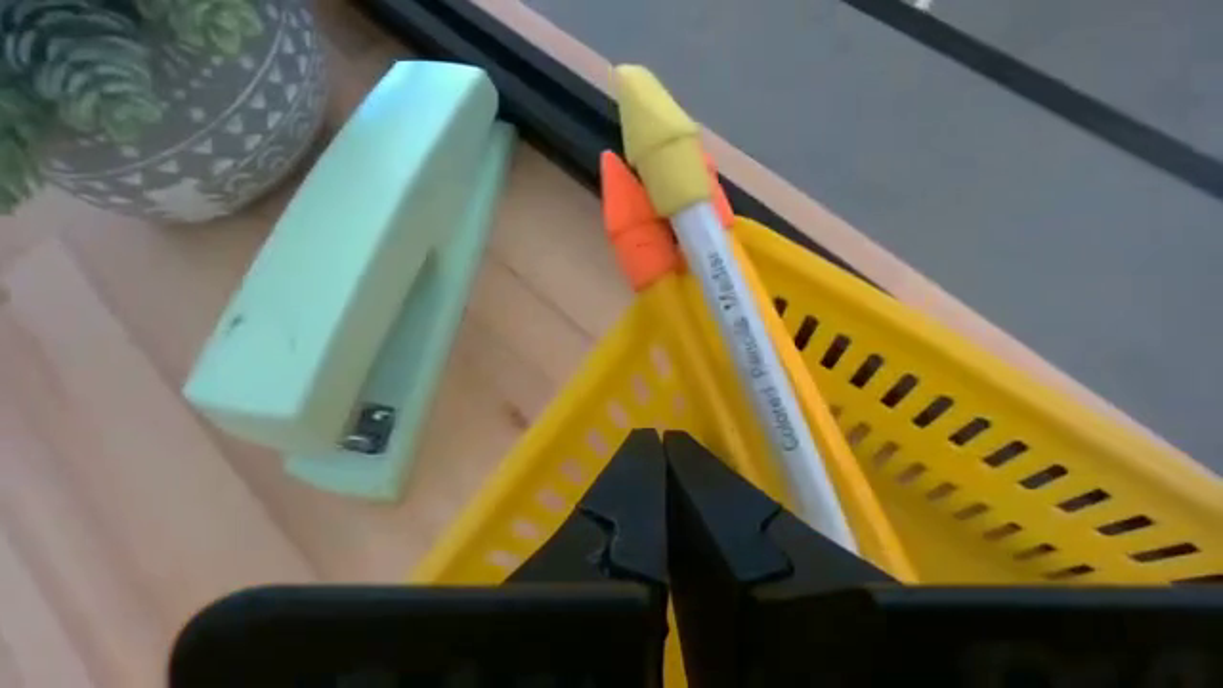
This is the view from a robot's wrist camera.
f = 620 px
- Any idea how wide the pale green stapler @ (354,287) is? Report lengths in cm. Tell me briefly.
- The pale green stapler @ (354,287) is roughly 5.3 centimetres across.
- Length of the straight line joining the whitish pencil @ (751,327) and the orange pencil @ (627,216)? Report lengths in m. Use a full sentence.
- Measured in 3D, the distance from the whitish pencil @ (751,327) to the orange pencil @ (627,216) is 0.028 metres.
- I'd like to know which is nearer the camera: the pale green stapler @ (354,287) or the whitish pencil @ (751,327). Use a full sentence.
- Between the pale green stapler @ (354,287) and the whitish pencil @ (751,327), the one that comes first in depth is the whitish pencil.
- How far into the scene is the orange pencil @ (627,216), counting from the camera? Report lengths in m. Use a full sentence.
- The orange pencil @ (627,216) appears at a camera distance of 0.108 metres.
